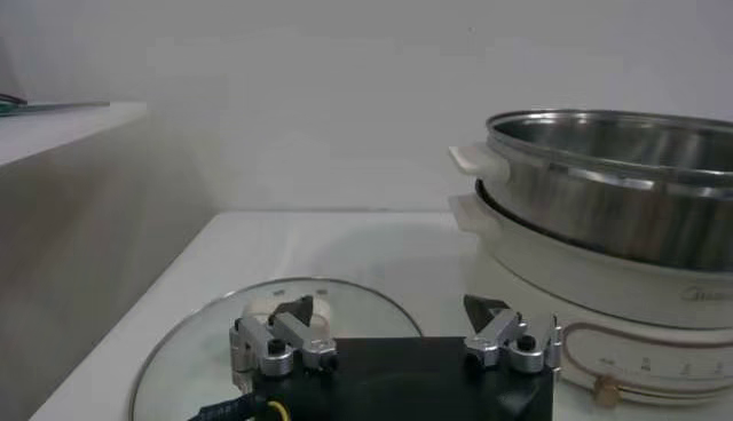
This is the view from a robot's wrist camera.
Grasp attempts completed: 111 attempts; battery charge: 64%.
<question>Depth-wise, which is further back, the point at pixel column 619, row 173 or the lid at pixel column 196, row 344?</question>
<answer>the lid</answer>
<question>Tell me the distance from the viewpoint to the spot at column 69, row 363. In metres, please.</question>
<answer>~0.870 meters</answer>
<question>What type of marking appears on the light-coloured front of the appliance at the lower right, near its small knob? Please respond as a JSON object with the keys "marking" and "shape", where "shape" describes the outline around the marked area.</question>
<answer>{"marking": "small printed control labels", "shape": "elongated outline with rounded corners"}</answer>
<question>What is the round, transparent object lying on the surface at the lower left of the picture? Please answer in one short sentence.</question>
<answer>It is a glass lid.</answer>
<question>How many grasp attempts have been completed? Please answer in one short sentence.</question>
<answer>A total of 111 grasp attempts have been completed.</answer>
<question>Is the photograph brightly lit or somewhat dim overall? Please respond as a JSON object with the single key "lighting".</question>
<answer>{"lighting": "somewhat dim"}</answer>
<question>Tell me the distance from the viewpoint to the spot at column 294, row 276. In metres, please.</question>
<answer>~0.529 meters</answer>
